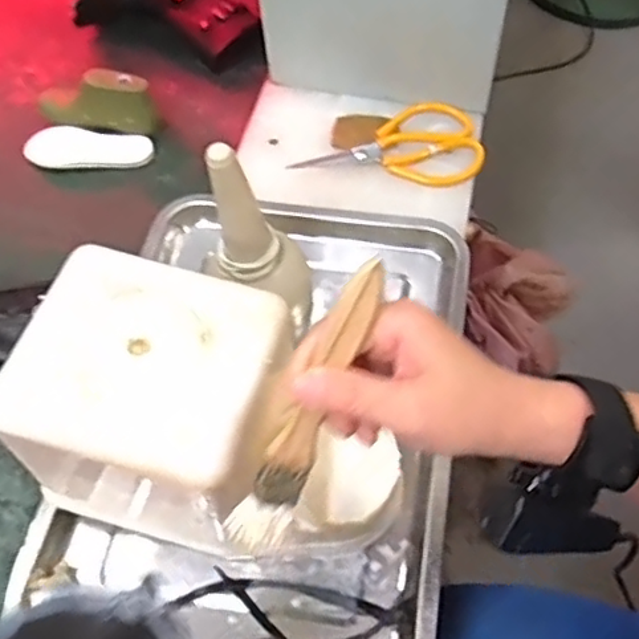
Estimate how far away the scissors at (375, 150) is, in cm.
74.0
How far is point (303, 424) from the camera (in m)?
0.322
